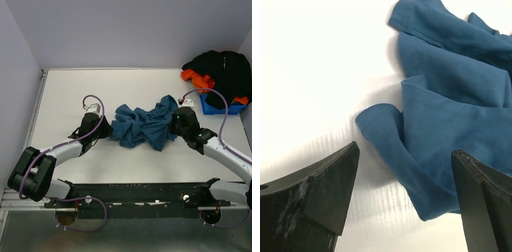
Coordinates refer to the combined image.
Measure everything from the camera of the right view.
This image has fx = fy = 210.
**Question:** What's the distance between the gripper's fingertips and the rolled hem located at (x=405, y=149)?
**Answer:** 0.5 in, roughly.

